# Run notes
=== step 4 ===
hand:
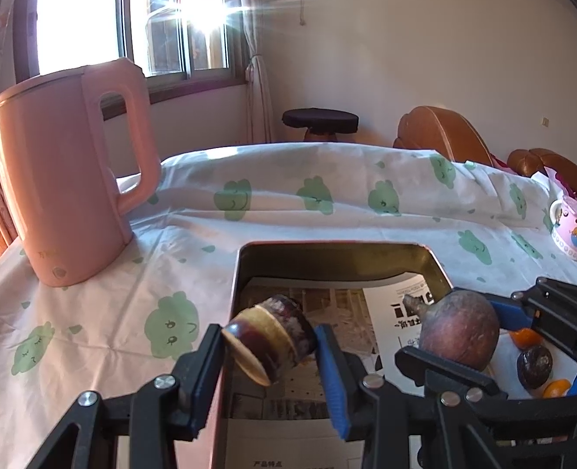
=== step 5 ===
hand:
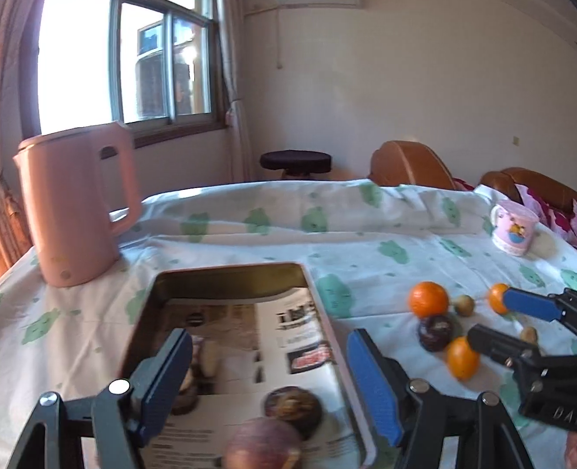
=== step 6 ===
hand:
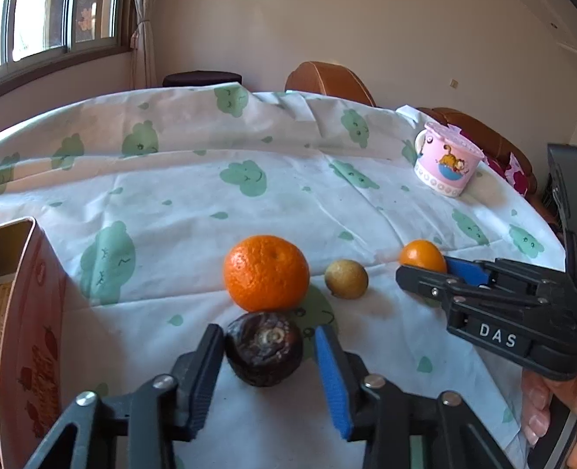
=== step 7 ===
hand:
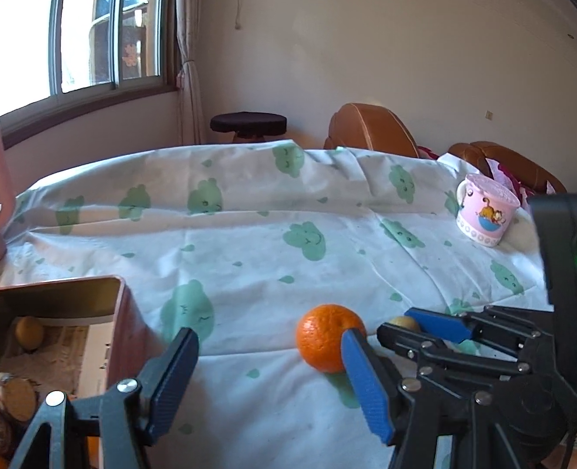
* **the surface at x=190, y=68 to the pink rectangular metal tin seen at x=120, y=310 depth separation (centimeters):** 165
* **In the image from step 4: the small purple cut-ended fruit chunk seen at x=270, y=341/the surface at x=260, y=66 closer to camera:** small purple cut-ended fruit chunk seen at x=270, y=341
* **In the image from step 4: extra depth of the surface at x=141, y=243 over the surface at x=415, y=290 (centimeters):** 7
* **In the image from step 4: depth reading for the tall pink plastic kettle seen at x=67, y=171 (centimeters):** 18
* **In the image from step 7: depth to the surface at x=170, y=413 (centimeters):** 7
